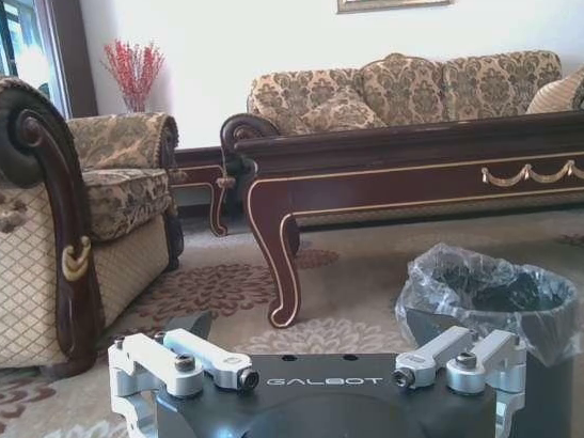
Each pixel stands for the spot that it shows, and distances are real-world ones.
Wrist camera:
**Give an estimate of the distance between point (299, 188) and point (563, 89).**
about 2.12 m

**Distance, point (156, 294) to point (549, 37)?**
about 3.18 m

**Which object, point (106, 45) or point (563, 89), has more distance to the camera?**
point (106, 45)

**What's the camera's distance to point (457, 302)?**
about 0.57 m

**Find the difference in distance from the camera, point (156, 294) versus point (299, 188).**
about 0.44 m

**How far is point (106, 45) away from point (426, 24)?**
about 2.30 m

